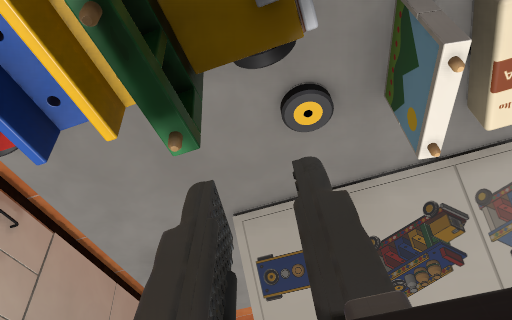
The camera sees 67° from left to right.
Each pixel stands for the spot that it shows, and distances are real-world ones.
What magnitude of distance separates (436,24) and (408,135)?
3.02 inches

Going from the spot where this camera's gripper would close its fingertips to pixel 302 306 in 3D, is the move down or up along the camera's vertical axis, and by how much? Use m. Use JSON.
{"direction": "down", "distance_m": 0.116}

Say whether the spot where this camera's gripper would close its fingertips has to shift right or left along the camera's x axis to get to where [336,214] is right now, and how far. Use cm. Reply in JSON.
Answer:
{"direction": "right", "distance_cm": 2.0}

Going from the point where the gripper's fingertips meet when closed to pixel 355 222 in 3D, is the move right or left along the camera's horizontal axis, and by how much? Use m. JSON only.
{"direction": "right", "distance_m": 0.024}

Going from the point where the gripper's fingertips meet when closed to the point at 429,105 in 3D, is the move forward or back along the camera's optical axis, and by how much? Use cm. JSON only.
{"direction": "forward", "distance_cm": 6.9}

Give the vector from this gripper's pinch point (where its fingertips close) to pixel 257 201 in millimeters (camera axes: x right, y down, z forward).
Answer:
(-1, 25, 227)

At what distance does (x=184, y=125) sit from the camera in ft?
0.548

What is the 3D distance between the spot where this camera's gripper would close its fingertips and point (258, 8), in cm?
8.5

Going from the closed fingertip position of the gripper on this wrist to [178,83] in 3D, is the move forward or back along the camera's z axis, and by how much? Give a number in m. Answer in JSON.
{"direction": "forward", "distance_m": 0.041}

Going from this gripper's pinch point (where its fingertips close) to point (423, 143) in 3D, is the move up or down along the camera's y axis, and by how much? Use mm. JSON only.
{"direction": "up", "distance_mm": 26}

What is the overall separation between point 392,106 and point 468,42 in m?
0.092

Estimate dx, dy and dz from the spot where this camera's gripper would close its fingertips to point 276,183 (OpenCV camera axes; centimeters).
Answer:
(1.7, 0.6, 21.1)

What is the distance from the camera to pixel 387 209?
352 millimetres

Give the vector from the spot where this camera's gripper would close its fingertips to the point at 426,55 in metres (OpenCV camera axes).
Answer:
(0.092, -0.074, 0.063)

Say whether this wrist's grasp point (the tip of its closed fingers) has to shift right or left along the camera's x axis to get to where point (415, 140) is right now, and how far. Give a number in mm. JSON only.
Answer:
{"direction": "right", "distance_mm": 100}

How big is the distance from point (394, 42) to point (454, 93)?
64mm

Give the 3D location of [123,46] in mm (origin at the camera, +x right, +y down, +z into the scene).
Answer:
(-48, -41, 140)

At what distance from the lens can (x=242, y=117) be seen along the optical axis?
1.008ft

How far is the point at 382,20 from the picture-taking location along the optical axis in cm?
26.0

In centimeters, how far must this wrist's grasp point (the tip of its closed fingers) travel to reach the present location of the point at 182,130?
4.7
